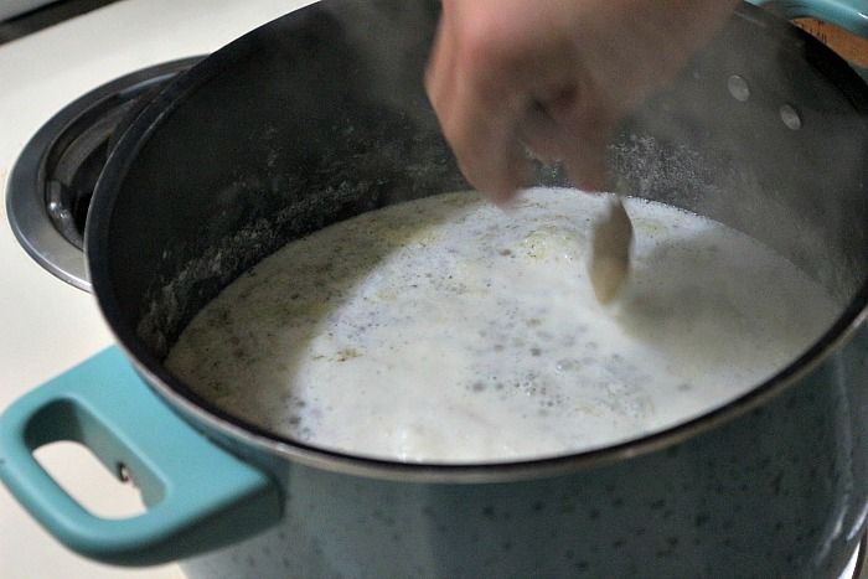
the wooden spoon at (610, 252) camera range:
712 millimetres
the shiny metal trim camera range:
765 millimetres
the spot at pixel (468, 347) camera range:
707 millimetres
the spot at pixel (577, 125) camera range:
582 millimetres
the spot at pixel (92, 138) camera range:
801 millimetres
